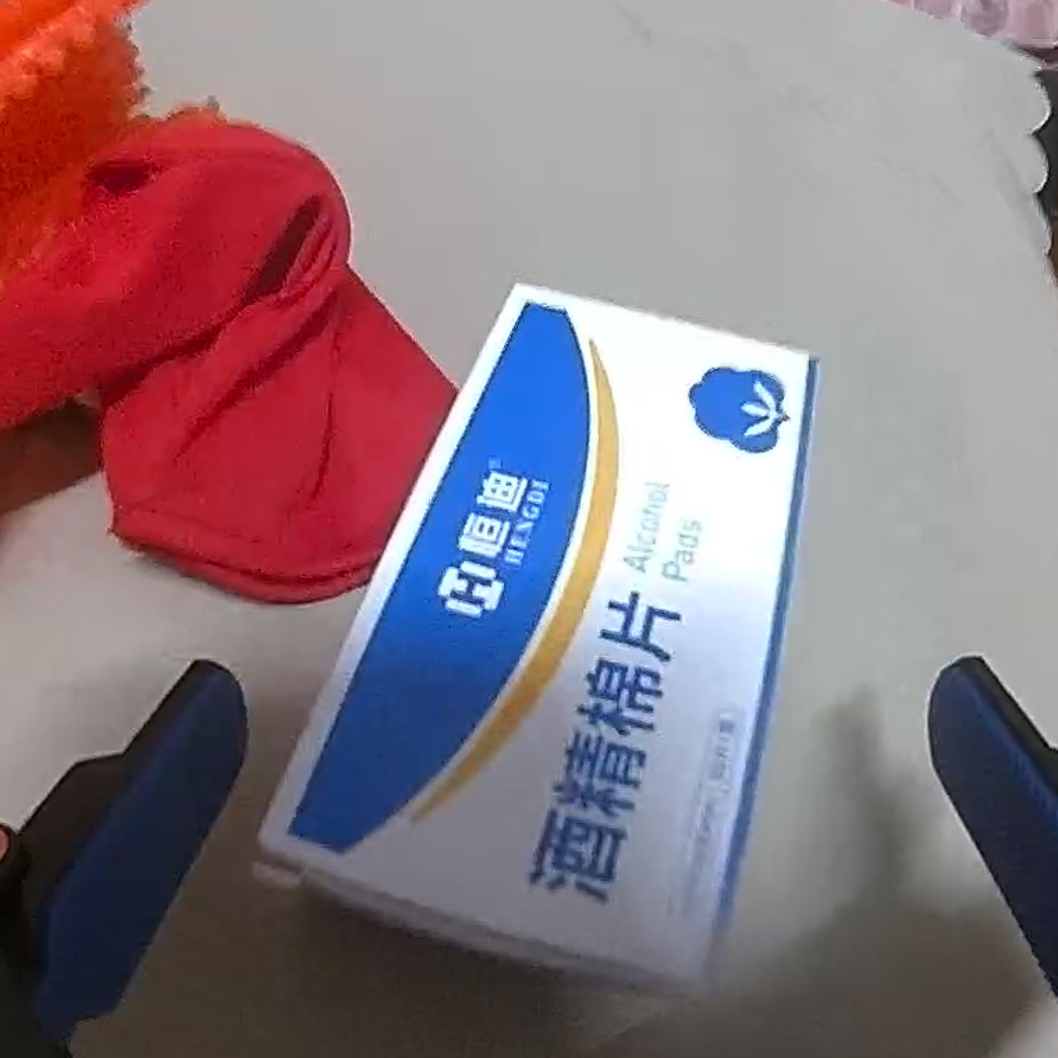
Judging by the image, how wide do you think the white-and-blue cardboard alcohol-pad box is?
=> 2.1 inches
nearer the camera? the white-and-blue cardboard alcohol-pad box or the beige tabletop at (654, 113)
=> The white-and-blue cardboard alcohol-pad box
